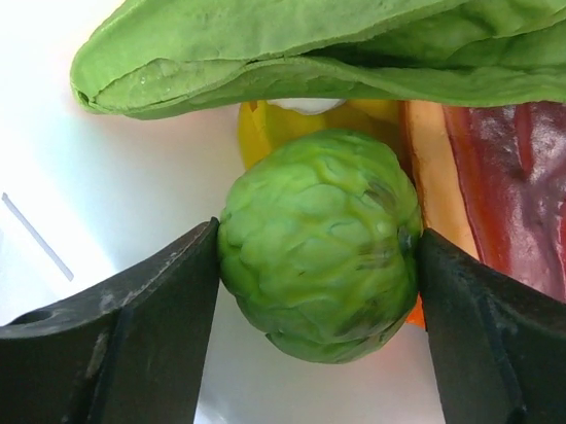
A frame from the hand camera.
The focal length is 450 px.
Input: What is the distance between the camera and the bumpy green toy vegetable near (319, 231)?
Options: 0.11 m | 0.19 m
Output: 0.11 m
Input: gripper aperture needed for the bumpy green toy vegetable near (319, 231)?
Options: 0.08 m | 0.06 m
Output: 0.06 m
